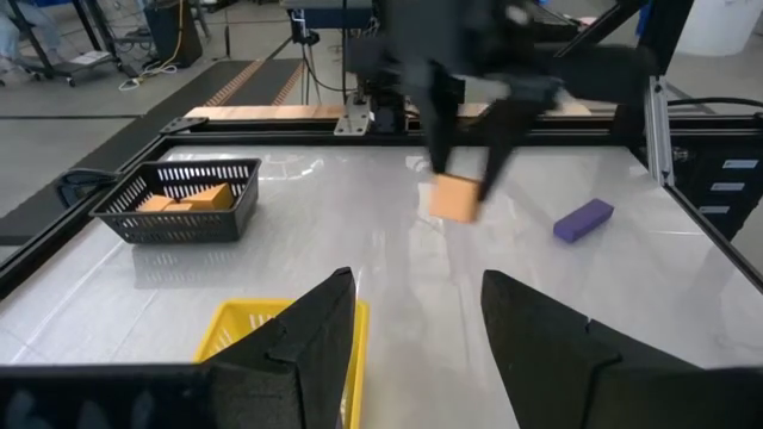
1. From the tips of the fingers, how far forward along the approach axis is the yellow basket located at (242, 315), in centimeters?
The yellow basket located at (242, 315): 16.7 centimeters.
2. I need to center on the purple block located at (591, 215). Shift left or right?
The purple block located at (591, 215)? right.
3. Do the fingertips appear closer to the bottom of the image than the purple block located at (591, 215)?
Yes.
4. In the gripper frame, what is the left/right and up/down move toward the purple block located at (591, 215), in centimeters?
The sideways and vertical offset from the gripper's axis to the purple block located at (591, 215) is 23.5 centimeters to the right and 9.7 centimeters down.
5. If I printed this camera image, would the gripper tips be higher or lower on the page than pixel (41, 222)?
In the camera image, the gripper tips appear lower than pixel (41, 222).
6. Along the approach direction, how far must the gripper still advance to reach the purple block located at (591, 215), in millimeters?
The purple block located at (591, 215) is 336 millimeters ahead.
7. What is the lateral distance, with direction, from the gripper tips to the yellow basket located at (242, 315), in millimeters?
Maybe 125 millimeters to the left.
